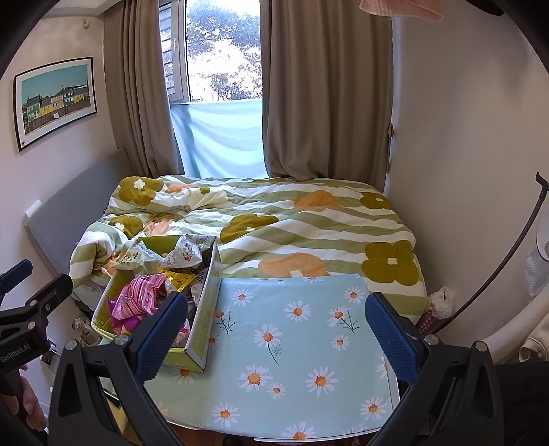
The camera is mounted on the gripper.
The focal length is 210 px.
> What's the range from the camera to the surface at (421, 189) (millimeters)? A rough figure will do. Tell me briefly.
Its depth is about 970 millimetres.
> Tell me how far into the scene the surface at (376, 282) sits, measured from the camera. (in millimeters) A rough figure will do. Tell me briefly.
Depth: 730 millimetres.
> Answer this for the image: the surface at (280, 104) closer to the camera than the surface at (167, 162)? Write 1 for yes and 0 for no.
1
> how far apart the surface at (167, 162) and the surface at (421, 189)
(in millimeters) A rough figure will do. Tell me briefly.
About 1762 millimetres apart.
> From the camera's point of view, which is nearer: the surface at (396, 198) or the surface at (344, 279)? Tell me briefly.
The nearer one is the surface at (344, 279).
